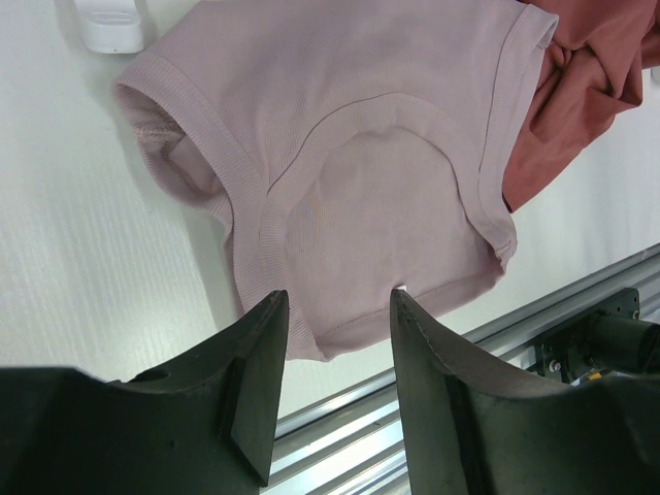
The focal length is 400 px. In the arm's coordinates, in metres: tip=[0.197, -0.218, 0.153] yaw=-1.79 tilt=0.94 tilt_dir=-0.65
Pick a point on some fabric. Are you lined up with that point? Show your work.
Fabric: at (344, 129)
Spot straight below the gripper: (248, 272)
Error right in the image ≈ 0.064 m
Error up in the image ≈ 0.092 m
Image right, in the arm's axes = (cos(yaw), sin(yaw)) = (cos(-1.79), sin(-1.79)) = (-0.217, -0.976)
Image up, in the arm's axes = (-sin(yaw), cos(yaw)) = (0.976, -0.217)
Move = error right · image right + error up · image up = 0.064 · (-0.217, -0.976) + 0.092 · (0.976, -0.217) = (0.076, -0.082) m
Goal = tip + move = (0.197, -0.218) + (0.076, -0.082) = (0.273, -0.300) m
Distance to move = √(0.076² + (-0.082)²) = 0.112 m
Lined up (within 0.02 m)? 0.112 ≥ 0.02, so no
